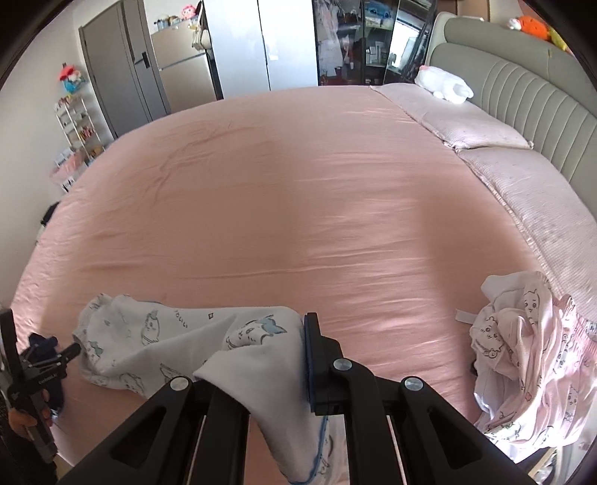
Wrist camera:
In the comparison between the surface at (384, 83) and the surface at (410, 344), the closer to the camera is the surface at (410, 344).
Seen from the camera, the surface at (496, 256) lies at a depth of 27.3 cm.
The photo places the surface at (365, 106) at a depth of 65.5 cm.
From the viewpoint of this photo, the surface at (294, 159) is 45.6 cm away.
A straight line from the surface at (370, 173) to the surface at (384, 83) would be 163.3 cm long.
Between the surface at (205, 376) and the surface at (370, 173), the more distant from the lens is the surface at (370, 173).
